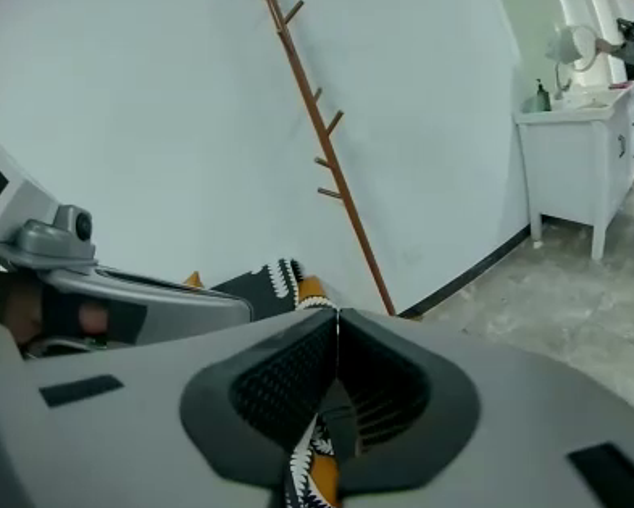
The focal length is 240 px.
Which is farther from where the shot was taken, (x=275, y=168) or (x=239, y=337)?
(x=275, y=168)

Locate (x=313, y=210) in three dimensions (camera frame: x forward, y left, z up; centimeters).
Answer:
(92.9, 1.4, 16.6)

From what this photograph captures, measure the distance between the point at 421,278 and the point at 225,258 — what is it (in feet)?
3.007

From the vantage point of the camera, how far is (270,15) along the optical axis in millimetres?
610

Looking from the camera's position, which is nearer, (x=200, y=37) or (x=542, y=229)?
(x=200, y=37)

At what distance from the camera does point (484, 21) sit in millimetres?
713

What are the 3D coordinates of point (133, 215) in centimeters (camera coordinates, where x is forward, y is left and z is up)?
(80.5, 69.4, 10.9)

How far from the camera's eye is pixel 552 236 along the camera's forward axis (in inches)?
46.44

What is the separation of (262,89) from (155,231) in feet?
2.164

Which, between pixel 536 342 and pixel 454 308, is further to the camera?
pixel 454 308

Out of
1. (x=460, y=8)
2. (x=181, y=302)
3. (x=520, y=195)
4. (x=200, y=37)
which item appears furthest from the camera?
(x=520, y=195)

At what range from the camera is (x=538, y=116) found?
81.7 cm

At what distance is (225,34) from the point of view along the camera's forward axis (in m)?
0.616

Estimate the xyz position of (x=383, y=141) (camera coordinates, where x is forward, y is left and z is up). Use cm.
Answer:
(87.6, -26.7, 44.8)

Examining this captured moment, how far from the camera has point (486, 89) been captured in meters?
0.864

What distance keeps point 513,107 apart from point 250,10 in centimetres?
142.6

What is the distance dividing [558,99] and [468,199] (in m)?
0.962

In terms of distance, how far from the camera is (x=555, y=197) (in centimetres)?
97.8

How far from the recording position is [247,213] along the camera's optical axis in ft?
2.899

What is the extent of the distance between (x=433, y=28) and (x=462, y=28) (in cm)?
20.3

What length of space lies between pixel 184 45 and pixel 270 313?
1.030m

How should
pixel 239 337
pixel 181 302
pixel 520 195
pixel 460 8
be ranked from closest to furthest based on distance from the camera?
pixel 239 337
pixel 181 302
pixel 460 8
pixel 520 195

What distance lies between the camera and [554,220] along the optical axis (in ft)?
4.048
